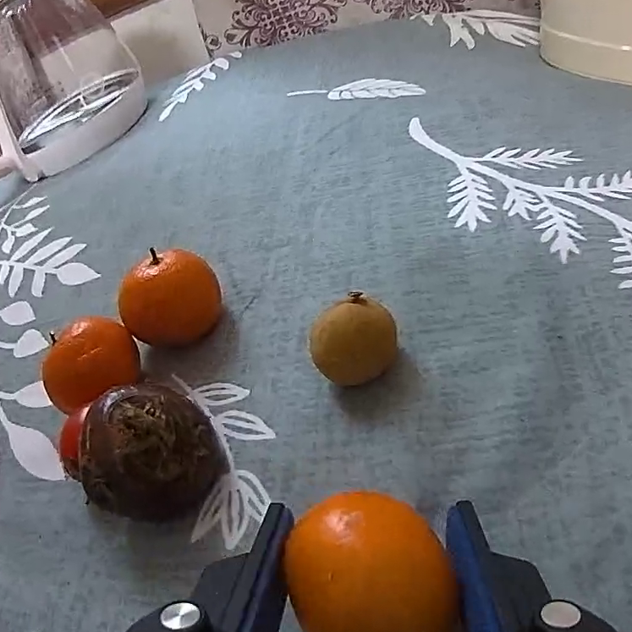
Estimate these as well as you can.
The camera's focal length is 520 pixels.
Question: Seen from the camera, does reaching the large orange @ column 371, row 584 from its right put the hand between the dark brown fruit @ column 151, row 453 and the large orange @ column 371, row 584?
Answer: no

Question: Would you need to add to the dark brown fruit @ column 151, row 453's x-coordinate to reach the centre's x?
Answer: yes

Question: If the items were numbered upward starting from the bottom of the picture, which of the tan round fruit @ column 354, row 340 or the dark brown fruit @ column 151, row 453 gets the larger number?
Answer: the tan round fruit

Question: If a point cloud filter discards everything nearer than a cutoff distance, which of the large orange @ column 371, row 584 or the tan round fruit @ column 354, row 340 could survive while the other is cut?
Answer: the tan round fruit

